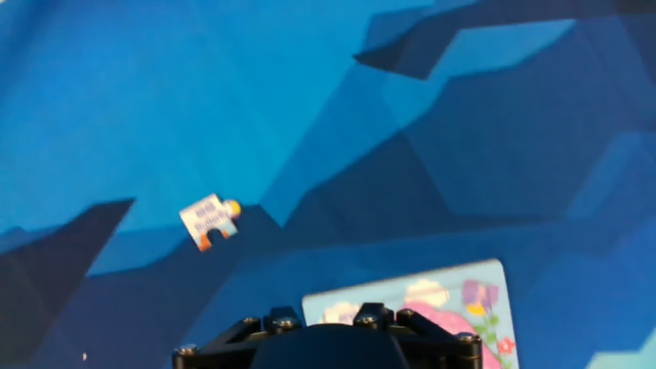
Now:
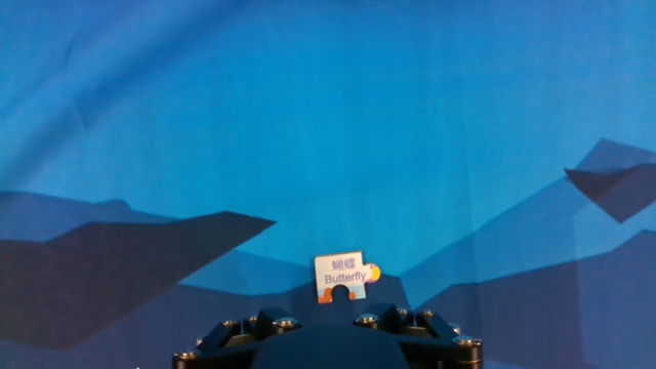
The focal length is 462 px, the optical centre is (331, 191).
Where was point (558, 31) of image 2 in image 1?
out of view
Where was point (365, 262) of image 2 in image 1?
[222, 202]
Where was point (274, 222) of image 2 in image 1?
[134, 199]
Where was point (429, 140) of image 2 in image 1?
[227, 81]
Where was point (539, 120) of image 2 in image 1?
[310, 24]
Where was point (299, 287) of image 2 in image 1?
[182, 243]
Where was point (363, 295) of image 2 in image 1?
[234, 230]
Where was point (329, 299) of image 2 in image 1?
[208, 245]
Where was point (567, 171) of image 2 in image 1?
[355, 57]
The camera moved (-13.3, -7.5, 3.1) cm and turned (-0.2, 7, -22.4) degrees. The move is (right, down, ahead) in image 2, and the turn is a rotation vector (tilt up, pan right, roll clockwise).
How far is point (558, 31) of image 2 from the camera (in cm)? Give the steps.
Same point in image 1: out of view, so can't triangulate
Depth by eye: about 27.2 cm
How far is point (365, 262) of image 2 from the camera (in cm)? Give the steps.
Same point in image 1: (222, 202)
Lens distortion: small
With the camera's turn undone = (222, 202) rotated by (0.2, -7, 22.4) degrees = (166, 146)
Disparity in x = 166 - 365 = -199 px
Pixels from centre = 166 - 331 = -165 px
Depth = (focal length * move right - pixels from centre * move ahead) / disparity = (462 * (-13.3) - (-165) * 3.1) / (-199) = (-6144.6 - (-511.5)) / (-199) = -5633.1 / (-199) = 28.3 cm
